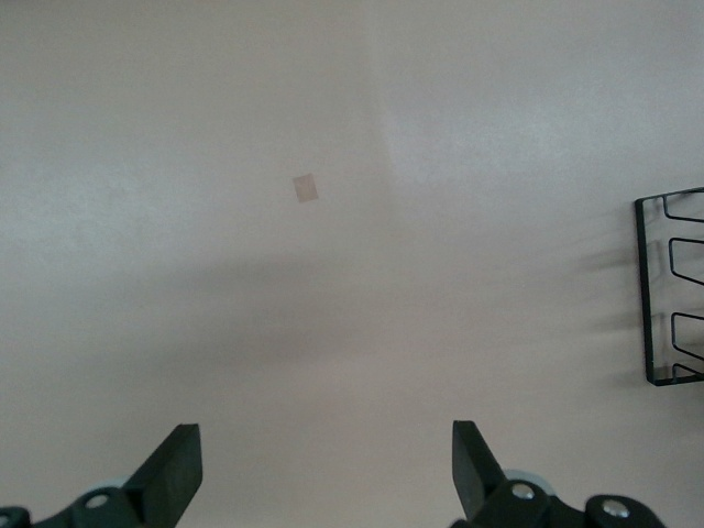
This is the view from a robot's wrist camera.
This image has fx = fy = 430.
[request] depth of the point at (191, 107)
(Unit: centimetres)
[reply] 48.5
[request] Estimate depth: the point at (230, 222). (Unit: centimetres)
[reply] 50.5
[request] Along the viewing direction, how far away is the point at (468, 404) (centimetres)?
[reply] 53.0
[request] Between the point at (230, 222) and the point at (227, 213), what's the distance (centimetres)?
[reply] 1.1
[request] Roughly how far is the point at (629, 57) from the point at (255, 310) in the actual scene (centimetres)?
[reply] 50.9
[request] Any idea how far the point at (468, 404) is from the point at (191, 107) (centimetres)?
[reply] 48.4
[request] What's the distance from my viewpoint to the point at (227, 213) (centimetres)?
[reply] 50.4
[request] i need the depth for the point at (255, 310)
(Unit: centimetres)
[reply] 52.1
